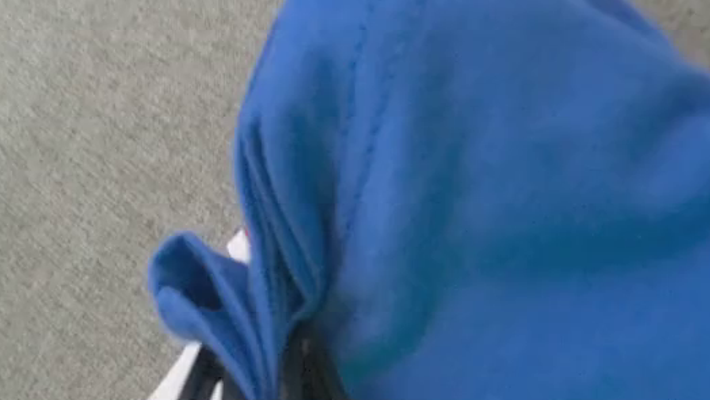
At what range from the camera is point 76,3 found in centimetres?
19.6

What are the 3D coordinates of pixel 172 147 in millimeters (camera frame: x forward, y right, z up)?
(165, -46, 13)

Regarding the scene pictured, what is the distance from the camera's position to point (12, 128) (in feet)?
0.618

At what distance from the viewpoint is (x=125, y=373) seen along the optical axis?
0.499ft

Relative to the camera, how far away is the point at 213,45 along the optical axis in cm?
17.2

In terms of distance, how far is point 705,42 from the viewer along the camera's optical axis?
0.435 feet

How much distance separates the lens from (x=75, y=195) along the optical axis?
17.3 cm

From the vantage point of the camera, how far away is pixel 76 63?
0.187 m

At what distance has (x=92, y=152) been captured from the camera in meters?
0.174

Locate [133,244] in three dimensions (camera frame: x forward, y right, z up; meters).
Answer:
(0.161, -0.055, -0.011)

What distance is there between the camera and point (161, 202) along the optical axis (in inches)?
6.34

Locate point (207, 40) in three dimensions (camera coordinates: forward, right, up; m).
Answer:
(0.173, -0.038, 0.041)
